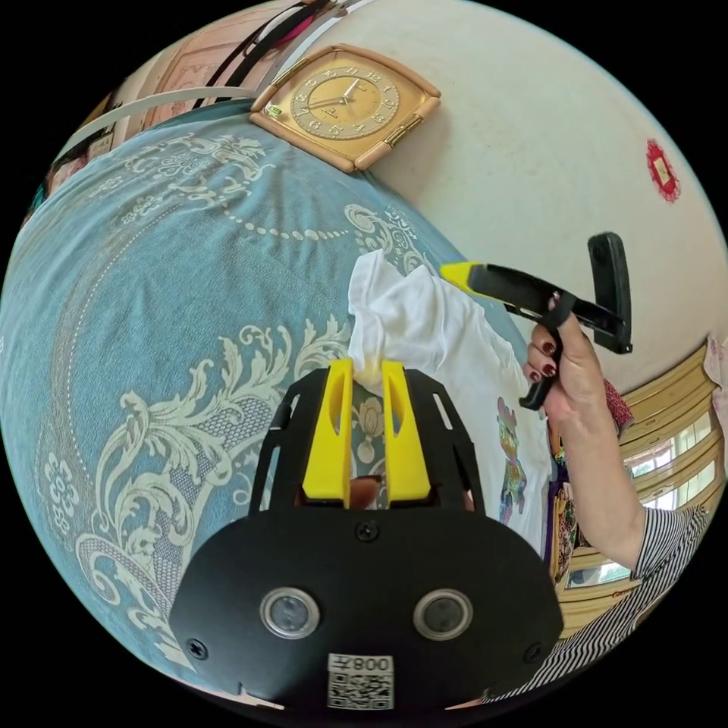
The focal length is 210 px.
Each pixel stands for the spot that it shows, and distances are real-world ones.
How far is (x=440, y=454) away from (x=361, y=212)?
1.547 feet

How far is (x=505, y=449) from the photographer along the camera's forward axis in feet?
1.263

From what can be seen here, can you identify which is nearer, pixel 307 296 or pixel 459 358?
pixel 307 296

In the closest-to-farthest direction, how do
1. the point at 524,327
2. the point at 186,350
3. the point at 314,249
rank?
the point at 186,350 → the point at 314,249 → the point at 524,327

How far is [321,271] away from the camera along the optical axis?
0.248m

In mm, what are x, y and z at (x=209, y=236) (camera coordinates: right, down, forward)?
(-175, -149, 168)

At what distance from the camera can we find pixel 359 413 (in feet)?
0.693

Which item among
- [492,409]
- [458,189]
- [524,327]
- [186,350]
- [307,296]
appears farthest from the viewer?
[524,327]

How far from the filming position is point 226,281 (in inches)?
6.69

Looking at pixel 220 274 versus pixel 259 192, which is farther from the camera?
pixel 259 192

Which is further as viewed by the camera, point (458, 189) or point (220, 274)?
point (458, 189)

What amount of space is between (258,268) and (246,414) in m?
0.153

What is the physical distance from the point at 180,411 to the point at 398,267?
0.387 m

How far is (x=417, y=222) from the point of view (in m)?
0.533

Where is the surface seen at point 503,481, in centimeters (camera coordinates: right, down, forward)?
(27.6, 22.1, 34.2)

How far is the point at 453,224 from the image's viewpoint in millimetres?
605

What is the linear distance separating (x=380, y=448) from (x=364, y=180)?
656 mm

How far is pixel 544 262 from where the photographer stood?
23.36 inches

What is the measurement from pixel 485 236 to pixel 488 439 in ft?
2.266

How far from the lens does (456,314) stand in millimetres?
417

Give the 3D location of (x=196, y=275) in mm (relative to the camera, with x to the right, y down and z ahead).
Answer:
(-164, -91, 151)

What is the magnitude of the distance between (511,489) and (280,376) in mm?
494

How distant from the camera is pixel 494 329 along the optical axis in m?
0.588
